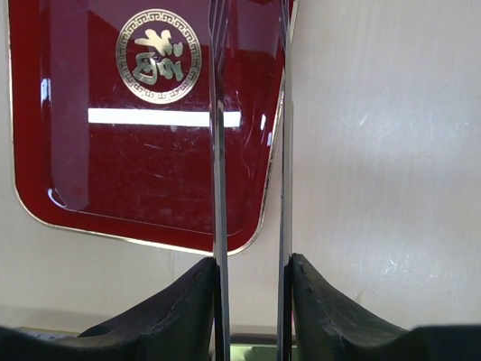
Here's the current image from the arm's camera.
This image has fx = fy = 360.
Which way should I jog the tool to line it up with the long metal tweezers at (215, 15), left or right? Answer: left
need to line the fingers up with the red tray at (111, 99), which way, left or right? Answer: left
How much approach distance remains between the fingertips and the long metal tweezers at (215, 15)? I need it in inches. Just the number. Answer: 6.1
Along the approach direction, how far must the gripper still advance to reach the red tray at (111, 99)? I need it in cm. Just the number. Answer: 12.9
